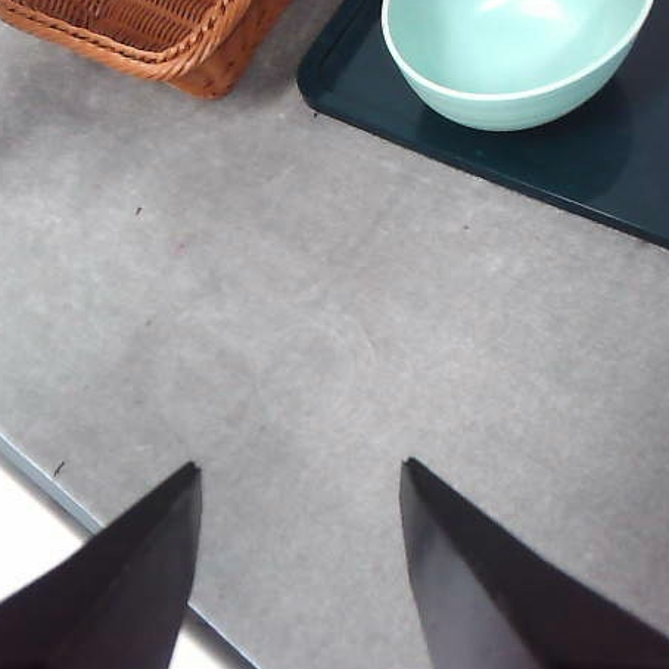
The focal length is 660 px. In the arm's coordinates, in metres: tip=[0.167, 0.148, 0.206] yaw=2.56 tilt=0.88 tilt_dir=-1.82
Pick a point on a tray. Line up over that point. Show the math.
Tray: at (650, 159)
Where the gripper would land: (455, 573)
Offset right in the picture ~ 0.108 m
Offset up in the picture ~ 0.181 m
Picture right, in the arm's axes = (cos(yaw), sin(yaw)) = (cos(2.56), sin(2.56)) = (-0.836, 0.549)
Picture up, in the arm's axes = (-sin(yaw), cos(yaw)) = (-0.549, -0.836)
Move = offset right * picture right + offset up * picture up = 0.108 * (-0.836, 0.549) + 0.181 * (-0.549, -0.836) = (-0.190, -0.092) m
New position = tip + move = (0.167, 0.148) + (-0.190, -0.092) = (-0.023, 0.056) m
Length of the move = sqrt((-0.190)**2 + (-0.092)**2) = 0.211 m
Lined up before moving (within 0.02 m)? 0.211 >= 0.02, so no
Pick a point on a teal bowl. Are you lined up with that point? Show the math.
Teal bowl: at (503, 52)
Where the gripper would land: (455, 573)
Offset right in the picture ~ 0.052 m
Offset up in the picture ~ 0.260 m
Picture right, in the arm's axes = (cos(yaw), sin(yaw)) = (cos(2.56), sin(2.56)) = (-0.836, 0.549)
Picture up, in the arm's axes = (-sin(yaw), cos(yaw)) = (-0.549, -0.836)
Move = offset right * picture right + offset up * picture up = 0.052 * (-0.836, 0.549) + 0.260 * (-0.549, -0.836) = (-0.186, -0.189) m
New position = tip + move = (0.167, 0.148) + (-0.186, -0.189) = (-0.019, -0.041) m
Length of the move = sqrt((-0.186)**2 + (-0.189)**2) = 0.265 m
Lined up (within 0.02 m)? 0.265 >= 0.02, so no
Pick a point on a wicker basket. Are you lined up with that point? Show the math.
Wicker basket: at (199, 37)
Where the gripper would land: (455, 573)
Offset right in the picture ~ -0.099 m
Offset up in the picture ~ 0.263 m
Picture right, in the arm's axes = (cos(yaw), sin(yaw)) = (cos(2.56), sin(2.56)) = (-0.836, 0.549)
Picture up, in the arm's axes = (-sin(yaw), cos(yaw)) = (-0.549, -0.836)
Move = offset right * picture right + offset up * picture up = -0.099 * (-0.836, 0.549) + 0.263 * (-0.549, -0.836) = (-0.062, -0.274) m
New position = tip + move = (0.167, 0.148) + (-0.062, -0.274) = (0.105, -0.126) m
Length of the move = sqrt((-0.062)**2 + (-0.274)**2) = 0.281 m
Lined up (within 0.02 m)? 0.281 >= 0.02, so no
